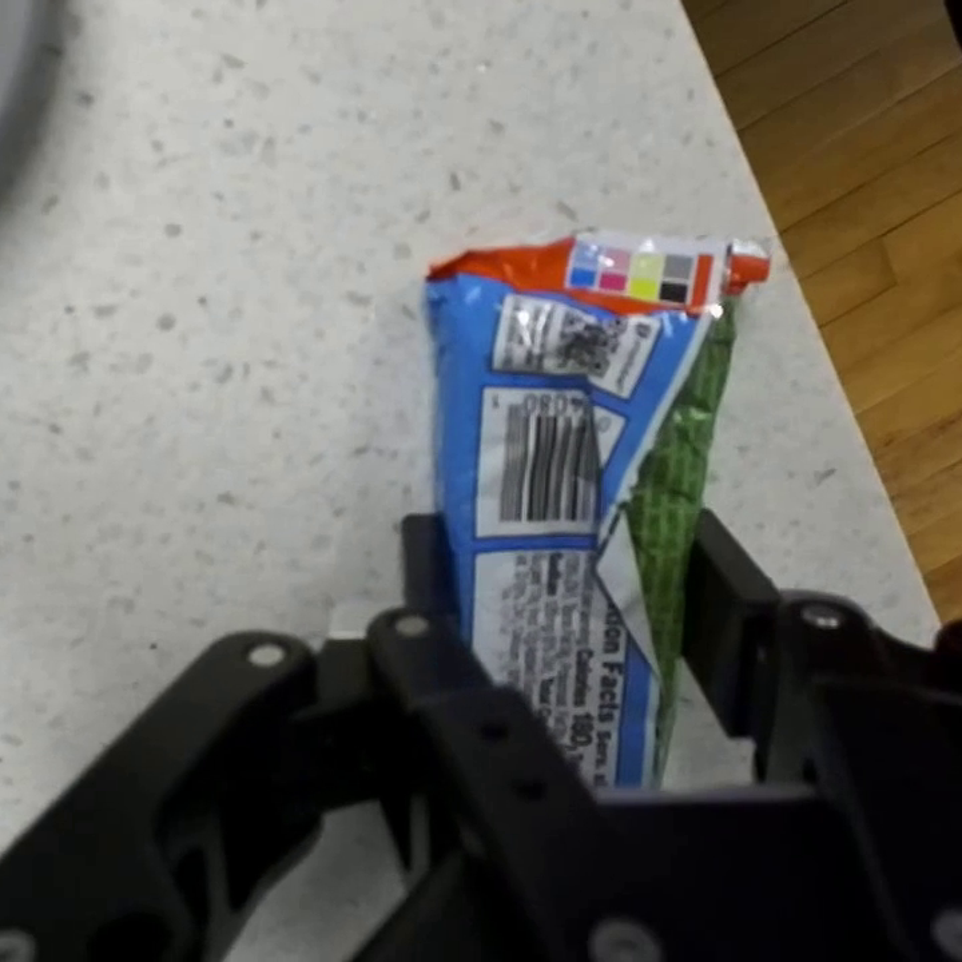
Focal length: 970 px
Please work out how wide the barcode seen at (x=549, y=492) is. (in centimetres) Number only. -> 1.4
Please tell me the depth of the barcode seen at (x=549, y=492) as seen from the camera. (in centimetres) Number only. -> 14.3
